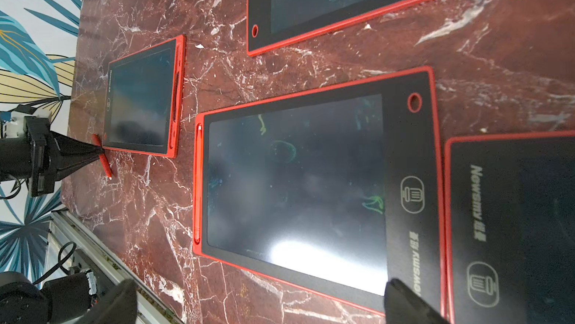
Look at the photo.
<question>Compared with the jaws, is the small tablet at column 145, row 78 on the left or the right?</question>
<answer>left</answer>
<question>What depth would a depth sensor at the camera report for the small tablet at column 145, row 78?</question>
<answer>35.9 centimeters</answer>
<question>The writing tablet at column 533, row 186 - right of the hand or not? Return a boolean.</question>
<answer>true</answer>
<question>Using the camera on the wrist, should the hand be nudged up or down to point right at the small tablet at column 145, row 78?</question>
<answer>up</answer>
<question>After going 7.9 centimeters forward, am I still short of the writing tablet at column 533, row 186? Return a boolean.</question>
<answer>false</answer>
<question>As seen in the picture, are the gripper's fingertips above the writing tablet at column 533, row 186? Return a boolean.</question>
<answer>false</answer>
